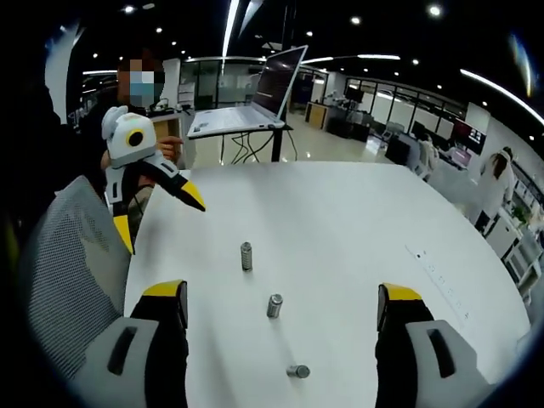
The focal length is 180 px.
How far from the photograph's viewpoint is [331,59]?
13.876ft

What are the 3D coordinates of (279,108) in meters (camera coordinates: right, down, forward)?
(0.000, -0.269, 0.436)

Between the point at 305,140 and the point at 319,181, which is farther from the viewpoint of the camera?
the point at 305,140

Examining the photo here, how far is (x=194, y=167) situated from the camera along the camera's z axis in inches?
82.77

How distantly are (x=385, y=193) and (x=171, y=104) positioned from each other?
6.29 m

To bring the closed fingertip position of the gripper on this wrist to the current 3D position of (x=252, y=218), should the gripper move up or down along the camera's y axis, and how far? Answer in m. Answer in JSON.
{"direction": "up", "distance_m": 0.040}

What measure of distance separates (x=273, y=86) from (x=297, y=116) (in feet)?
17.78

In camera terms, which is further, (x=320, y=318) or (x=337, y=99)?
(x=337, y=99)

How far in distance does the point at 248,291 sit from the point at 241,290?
0.01 m

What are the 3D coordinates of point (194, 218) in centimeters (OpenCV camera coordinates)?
(-17.7, 2.3, 34.5)

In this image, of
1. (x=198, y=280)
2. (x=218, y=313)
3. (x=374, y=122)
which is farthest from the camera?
(x=374, y=122)

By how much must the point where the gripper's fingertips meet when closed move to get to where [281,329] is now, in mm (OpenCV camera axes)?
(-1, 97, 72)

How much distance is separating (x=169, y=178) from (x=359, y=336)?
1.170ft

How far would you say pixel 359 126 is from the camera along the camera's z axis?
4073 millimetres

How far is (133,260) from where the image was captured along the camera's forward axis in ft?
0.77

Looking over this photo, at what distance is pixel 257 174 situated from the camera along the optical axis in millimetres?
523

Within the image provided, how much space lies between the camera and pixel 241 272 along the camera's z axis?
26.4 centimetres

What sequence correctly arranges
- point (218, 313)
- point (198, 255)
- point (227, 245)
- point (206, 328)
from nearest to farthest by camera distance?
point (206, 328), point (218, 313), point (198, 255), point (227, 245)

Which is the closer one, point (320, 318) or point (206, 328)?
point (206, 328)

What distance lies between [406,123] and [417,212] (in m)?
5.73

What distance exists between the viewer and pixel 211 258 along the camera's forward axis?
0.901ft

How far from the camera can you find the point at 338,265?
0.29 meters

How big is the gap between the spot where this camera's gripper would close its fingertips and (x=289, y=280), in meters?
0.14

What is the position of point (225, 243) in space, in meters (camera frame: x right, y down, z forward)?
(-0.095, 0.064, 0.306)

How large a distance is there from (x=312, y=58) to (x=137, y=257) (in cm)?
676.0

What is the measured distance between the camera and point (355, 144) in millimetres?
4011

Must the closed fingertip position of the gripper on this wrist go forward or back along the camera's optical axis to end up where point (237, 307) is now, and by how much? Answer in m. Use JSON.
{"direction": "forward", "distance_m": 0.091}
